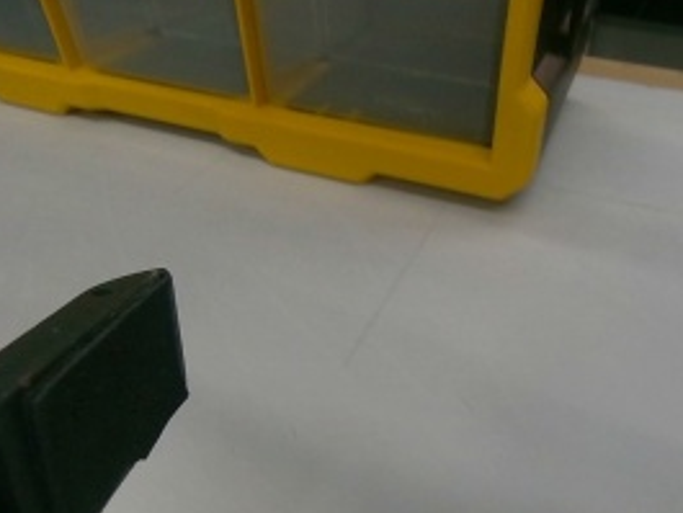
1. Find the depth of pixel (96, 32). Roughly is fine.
~31 centimetres.
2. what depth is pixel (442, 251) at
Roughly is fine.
~23 centimetres.
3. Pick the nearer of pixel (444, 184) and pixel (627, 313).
Pixel (627, 313).
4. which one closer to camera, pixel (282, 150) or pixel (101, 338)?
Pixel (101, 338).
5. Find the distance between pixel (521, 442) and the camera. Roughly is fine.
~16 centimetres.
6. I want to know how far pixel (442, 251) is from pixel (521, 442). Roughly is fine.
~9 centimetres.
